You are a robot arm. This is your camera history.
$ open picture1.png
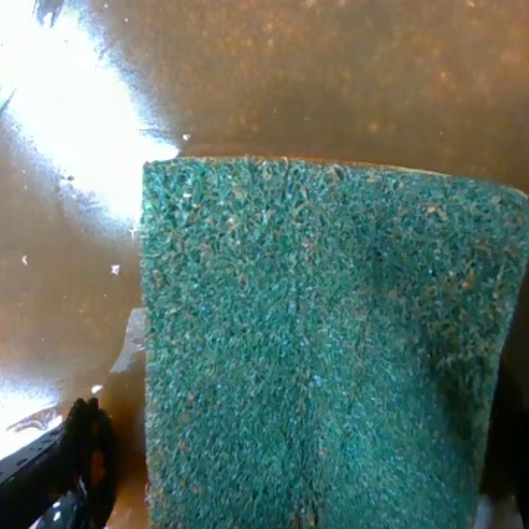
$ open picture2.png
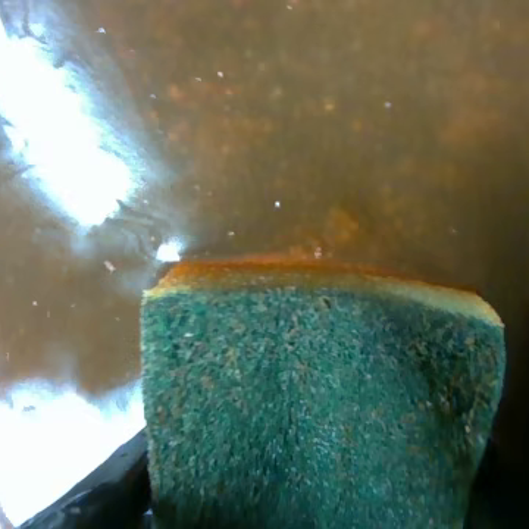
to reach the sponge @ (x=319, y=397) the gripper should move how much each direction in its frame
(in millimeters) right 2 mm, up 26 mm, back 19 mm
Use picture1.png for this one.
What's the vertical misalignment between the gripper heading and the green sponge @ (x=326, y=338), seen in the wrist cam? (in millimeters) up 28 mm
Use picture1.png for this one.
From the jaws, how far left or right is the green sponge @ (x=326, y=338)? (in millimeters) right 3 mm
